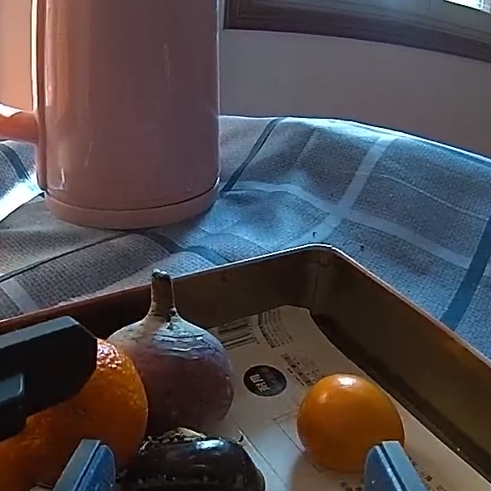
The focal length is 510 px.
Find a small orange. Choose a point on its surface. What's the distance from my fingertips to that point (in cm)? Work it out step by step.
Where the fingertips would meet: at (240, 458), depth ≈ 12.9 cm
Small orange: at (348, 423), depth ≈ 17.5 cm
Ahead = object depth - fingertip depth = 17.5 - 12.9 = 4.6 cm
Right of the fingertips ≈ 3.8 cm
Down from the fingertips ≈ 0.1 cm
Straight-line distance = sqrt(ahead^2 + right^2 + down^2) = sqrt(4.6^2 + 3.8^2 + 0.1^2) = 6.0 cm
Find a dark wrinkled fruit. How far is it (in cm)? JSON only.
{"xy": [194, 481], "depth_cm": 13.3}
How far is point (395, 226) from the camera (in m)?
0.326
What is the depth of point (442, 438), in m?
0.201
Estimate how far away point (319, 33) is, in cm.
104.2
